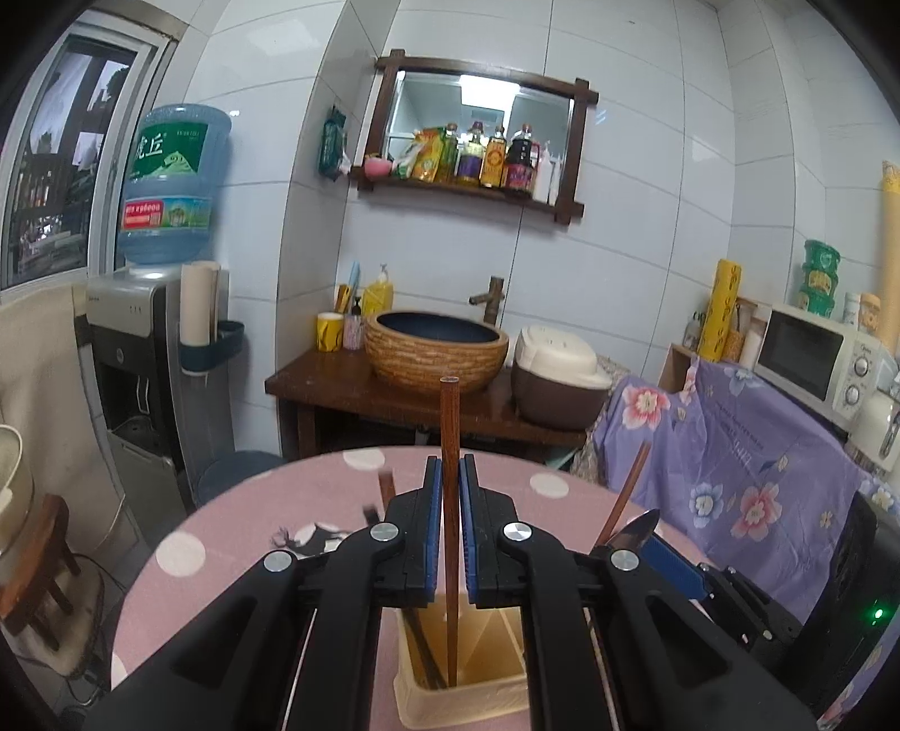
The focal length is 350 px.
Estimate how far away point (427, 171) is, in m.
0.92
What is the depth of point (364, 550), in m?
0.07
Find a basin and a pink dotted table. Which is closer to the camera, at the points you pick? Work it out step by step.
Basin: at (436, 349), depth ≈ 74.9 cm
Pink dotted table: at (235, 540), depth ≈ 32.5 cm
Compare the depths: 32.5 < 74.9
Closer: pink dotted table
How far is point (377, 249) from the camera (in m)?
1.09
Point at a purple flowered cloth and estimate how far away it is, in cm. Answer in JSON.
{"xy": [731, 450], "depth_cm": 72.5}
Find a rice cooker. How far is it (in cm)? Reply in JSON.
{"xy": [556, 378], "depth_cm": 70.0}
